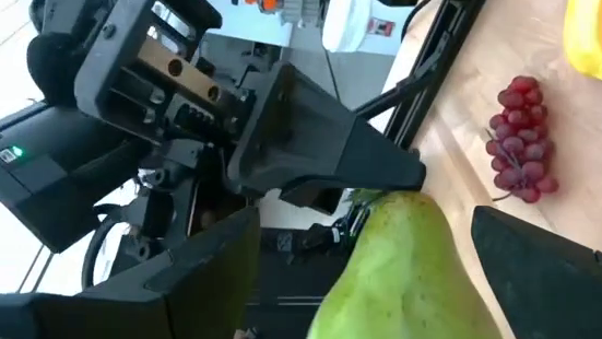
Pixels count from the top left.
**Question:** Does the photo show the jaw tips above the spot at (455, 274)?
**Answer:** Yes

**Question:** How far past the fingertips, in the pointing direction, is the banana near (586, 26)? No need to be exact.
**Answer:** 22 centimetres

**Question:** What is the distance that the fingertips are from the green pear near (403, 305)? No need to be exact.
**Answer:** 3 centimetres

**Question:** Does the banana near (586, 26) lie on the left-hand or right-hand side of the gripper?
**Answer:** Right

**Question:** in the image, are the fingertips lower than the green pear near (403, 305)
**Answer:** No

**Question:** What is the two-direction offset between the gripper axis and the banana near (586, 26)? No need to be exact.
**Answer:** Right by 20 centimetres / up by 6 centimetres

